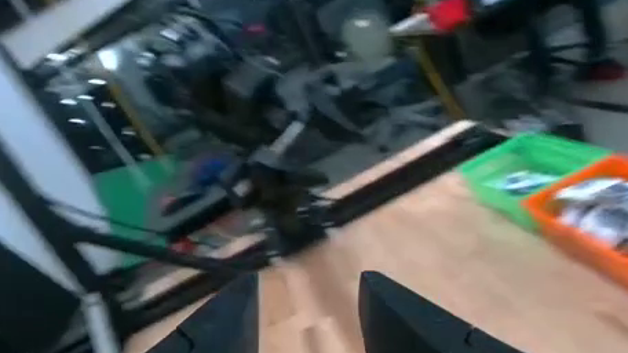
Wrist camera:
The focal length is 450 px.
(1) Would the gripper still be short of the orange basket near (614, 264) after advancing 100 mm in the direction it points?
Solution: yep
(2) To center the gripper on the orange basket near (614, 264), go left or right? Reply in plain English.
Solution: From the hand's current position, the orange basket near (614, 264) is to the right.
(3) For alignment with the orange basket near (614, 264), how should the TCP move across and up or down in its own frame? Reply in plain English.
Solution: To line the gripper up with the orange basket near (614, 264) in its own frame, it should move 284 mm right and 121 mm down.
